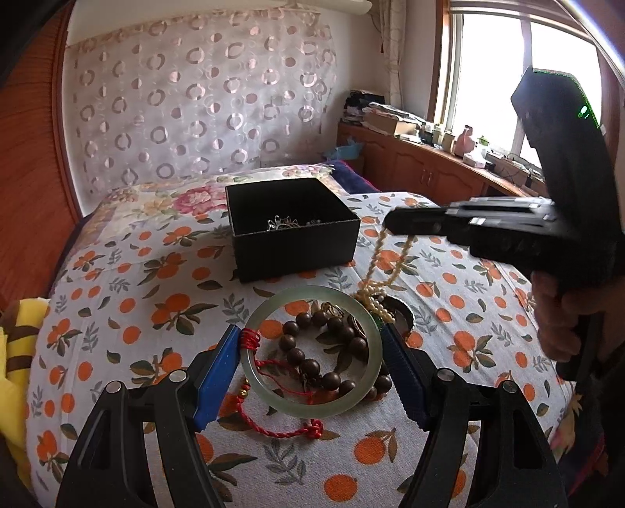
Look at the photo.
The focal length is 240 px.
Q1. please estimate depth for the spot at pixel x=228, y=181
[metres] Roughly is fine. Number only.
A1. 1.14

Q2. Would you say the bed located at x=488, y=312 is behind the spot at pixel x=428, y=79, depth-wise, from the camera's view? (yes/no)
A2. No

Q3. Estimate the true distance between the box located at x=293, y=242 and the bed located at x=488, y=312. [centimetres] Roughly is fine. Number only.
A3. 24

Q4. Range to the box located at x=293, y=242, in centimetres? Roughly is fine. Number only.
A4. 22

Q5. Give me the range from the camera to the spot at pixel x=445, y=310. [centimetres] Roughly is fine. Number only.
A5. 22

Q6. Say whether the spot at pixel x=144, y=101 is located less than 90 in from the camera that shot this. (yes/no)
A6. Yes

